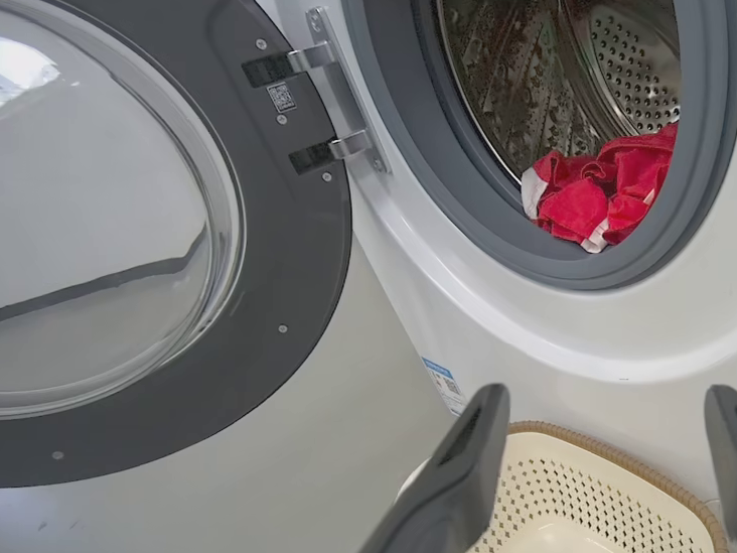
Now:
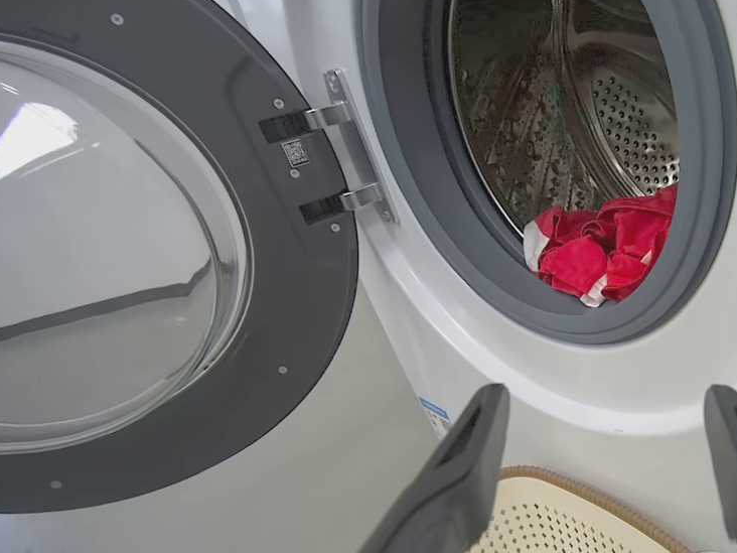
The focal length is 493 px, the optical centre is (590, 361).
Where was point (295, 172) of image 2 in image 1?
[282, 118]
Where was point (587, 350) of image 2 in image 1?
[588, 296]
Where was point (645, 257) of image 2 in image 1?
[647, 196]
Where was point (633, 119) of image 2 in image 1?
[634, 61]
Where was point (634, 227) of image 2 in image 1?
[636, 166]
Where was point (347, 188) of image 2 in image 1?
[336, 135]
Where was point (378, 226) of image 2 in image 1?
[369, 177]
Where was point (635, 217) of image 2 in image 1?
[637, 155]
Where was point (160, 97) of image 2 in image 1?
[136, 39]
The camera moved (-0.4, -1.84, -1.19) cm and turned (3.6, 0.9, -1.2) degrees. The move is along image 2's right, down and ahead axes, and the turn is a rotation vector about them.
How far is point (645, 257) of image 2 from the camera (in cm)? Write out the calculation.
Same point in image 1: (647, 196)
Lens distortion: small
Without the rotation = (647, 196) rotated by (-3.6, -0.9, 1.2) degrees = (641, 231)
Shift in y = 231 - 257 = -26 px
Pixels from centre = 231 - 361 = -130 px
Depth = (focal length × move down - pixels from centre × move ahead) / shift = (493 × (-1.84) - (-130) × (-1.19)) / (-26) = (-907.12 - 154.7) / (-26) = -1061.82 / (-26) = 40.8 cm
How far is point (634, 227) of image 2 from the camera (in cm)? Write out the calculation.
Same point in image 1: (636, 166)
Lens distortion: small
Without the rotation = (636, 166) rotated by (-3.6, -0.9, 1.2) degrees = (631, 202)
Shift in y = 202 - 227 = -25 px
Pixels from centre = 202 - 361 = -159 px
Depth = (focal length × move down - pixels from centre × move ahead) / shift = (493 × (-1.84) - (-159) × (-1.19)) / (-25) = (-907.12 - 189.21) / (-25) = -1096.33 / (-25) = 43.9 cm
